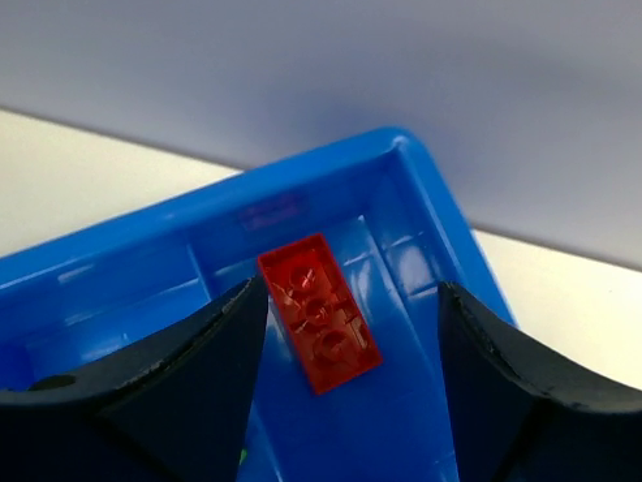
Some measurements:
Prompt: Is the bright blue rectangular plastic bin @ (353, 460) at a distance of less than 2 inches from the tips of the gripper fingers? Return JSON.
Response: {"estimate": false}

